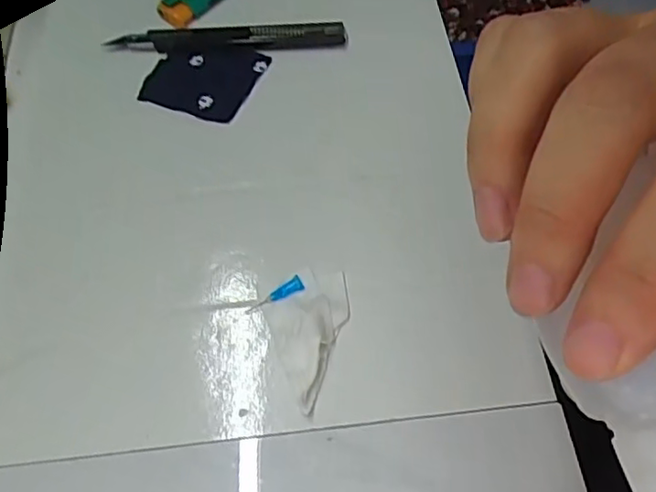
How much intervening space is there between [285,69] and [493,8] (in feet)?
2.380

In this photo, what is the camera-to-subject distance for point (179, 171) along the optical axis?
1.196ft

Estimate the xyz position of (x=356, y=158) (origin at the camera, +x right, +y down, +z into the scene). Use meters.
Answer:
(0.016, -0.049, 0.341)

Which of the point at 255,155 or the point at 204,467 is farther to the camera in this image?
the point at 255,155

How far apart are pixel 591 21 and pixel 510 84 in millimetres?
22

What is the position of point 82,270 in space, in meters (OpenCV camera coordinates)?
(-0.157, 0.015, 0.392)

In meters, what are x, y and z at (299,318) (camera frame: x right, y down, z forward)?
(-0.013, 0.033, 0.280)

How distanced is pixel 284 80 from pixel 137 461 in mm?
228

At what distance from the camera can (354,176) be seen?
33.5cm

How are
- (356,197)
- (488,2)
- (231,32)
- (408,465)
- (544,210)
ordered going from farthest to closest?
1. (488,2)
2. (231,32)
3. (356,197)
4. (408,465)
5. (544,210)

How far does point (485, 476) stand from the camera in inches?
9.83

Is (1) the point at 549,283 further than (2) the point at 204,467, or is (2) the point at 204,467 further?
(2) the point at 204,467

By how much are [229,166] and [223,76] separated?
2.25 inches

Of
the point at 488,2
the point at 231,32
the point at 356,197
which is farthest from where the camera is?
the point at 488,2

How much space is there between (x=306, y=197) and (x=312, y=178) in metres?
0.011

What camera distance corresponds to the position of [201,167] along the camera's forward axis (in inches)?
14.19

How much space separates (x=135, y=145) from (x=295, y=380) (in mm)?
184

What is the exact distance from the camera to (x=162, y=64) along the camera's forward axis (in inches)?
14.80

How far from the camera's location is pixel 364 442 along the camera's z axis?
0.262 m

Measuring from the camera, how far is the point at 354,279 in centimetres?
30.4

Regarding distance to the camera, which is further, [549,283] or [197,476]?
[197,476]

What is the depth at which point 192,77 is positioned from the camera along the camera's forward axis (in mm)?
370

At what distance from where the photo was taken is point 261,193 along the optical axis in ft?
1.151
